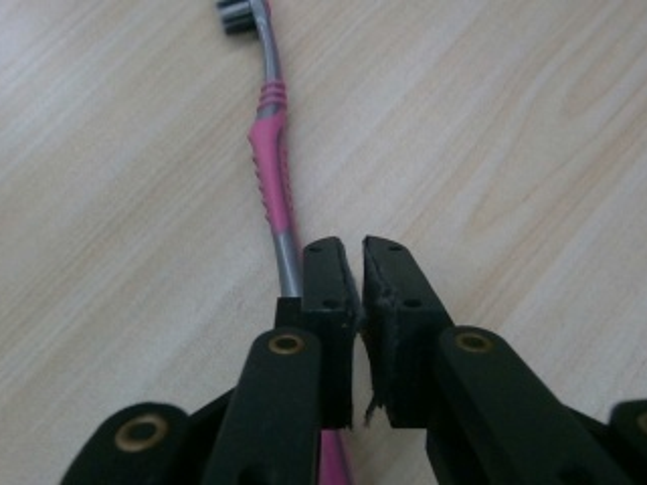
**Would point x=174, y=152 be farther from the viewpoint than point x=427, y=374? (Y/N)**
Y.

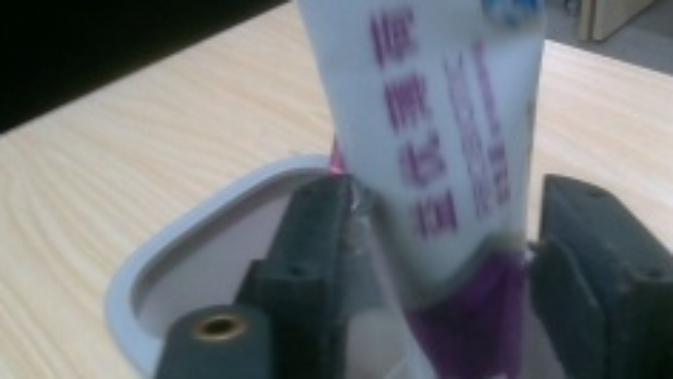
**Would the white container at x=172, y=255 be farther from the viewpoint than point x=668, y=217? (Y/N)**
N.

